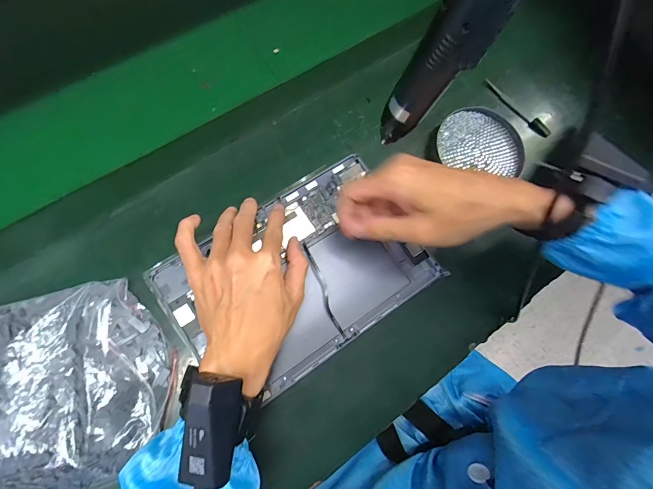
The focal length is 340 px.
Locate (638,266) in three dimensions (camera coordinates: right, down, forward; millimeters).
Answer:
(259, 18, 290)

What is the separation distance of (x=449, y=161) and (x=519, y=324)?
3.491ft

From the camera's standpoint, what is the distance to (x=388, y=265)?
0.375 m

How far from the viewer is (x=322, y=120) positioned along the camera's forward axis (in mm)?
428

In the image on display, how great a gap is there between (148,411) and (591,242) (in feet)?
1.374

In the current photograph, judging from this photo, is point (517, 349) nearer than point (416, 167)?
No

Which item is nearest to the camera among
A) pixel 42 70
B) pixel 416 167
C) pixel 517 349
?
pixel 416 167

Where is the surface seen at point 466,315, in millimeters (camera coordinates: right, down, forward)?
(163, 83, 401)

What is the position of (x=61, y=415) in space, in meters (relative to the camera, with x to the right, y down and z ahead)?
(-0.233, 0.150, 0.296)

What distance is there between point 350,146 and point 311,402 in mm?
305

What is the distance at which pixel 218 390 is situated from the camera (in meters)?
0.227

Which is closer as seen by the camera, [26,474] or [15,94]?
[26,474]

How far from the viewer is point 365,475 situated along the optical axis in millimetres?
457

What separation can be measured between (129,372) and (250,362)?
13.3 cm

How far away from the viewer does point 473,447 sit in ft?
1.149

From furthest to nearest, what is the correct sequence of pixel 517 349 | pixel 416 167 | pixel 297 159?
pixel 517 349 → pixel 297 159 → pixel 416 167

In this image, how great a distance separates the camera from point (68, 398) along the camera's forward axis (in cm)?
30.3

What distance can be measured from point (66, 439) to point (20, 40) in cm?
59.6

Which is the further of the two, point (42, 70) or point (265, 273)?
point (42, 70)

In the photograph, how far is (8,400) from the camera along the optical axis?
290mm

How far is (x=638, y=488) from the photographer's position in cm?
20.4

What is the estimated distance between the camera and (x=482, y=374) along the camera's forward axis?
519 mm

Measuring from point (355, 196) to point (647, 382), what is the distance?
0.833 ft
